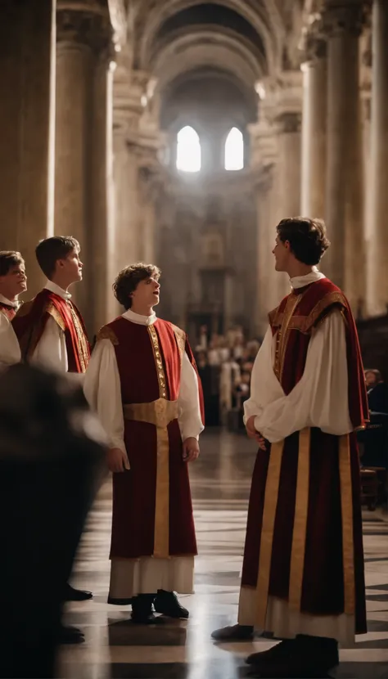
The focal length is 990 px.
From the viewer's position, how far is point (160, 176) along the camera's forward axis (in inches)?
1426

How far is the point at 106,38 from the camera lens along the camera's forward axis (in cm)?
1636

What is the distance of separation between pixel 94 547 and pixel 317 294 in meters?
3.42

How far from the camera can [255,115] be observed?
4244cm

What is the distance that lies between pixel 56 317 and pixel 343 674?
94.1 inches

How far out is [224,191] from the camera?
4328cm

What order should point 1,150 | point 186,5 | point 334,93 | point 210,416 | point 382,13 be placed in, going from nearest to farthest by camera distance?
point 1,150 < point 382,13 < point 334,93 < point 210,416 < point 186,5

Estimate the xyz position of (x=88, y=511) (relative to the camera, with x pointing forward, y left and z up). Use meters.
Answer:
(1.83, 0.19, -0.32)

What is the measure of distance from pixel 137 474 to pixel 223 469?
7998 millimetres

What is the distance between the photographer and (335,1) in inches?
647

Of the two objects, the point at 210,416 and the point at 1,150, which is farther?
the point at 210,416

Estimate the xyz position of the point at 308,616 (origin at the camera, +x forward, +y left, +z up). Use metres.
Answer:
(3.98, -0.46, -1.11)

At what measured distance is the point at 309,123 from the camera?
18.8m

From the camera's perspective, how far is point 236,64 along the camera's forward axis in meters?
38.2

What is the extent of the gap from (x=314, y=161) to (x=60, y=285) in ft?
44.5

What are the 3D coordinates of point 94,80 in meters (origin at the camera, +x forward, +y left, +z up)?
(16.11, 1.62, 4.21)

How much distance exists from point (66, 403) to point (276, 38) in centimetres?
2847

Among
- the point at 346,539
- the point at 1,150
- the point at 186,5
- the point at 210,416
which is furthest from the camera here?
the point at 186,5

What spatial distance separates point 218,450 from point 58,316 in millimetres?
10939

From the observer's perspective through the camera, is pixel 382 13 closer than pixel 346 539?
No

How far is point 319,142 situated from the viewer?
60.1ft

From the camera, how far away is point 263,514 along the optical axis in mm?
4180

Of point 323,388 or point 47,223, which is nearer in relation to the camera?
point 323,388
